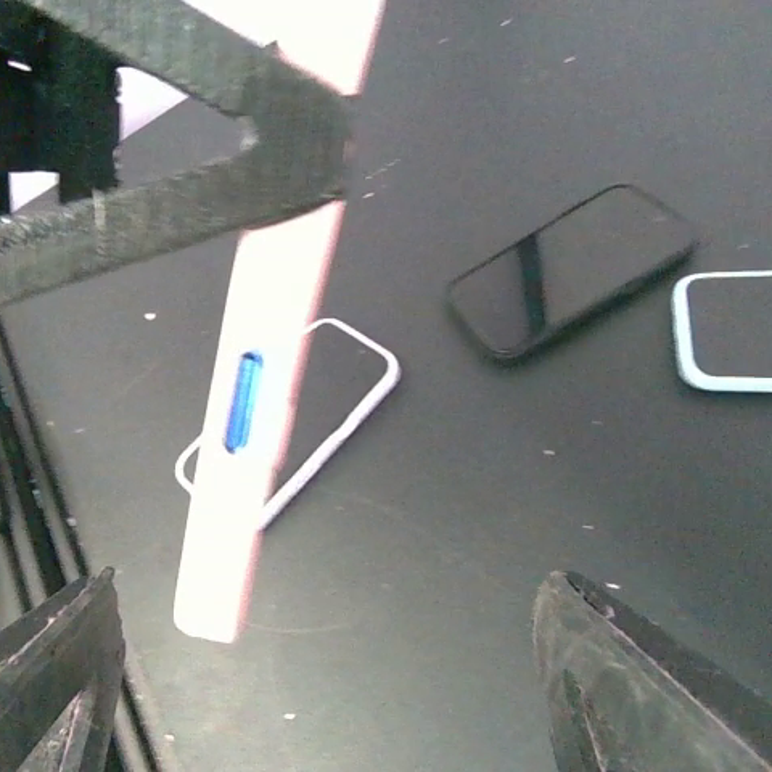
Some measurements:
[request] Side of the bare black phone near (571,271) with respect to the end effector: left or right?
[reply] Right.
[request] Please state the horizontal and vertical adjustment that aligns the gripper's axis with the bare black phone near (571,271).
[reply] 158 millimeters to the right; 36 millimeters down.
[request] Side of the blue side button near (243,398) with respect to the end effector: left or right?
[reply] Left.
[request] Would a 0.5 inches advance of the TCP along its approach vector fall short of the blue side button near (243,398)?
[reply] Yes.
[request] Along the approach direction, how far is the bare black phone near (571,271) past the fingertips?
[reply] About 324 millimeters.
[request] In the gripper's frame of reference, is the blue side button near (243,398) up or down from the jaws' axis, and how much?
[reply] 23 millimeters up.
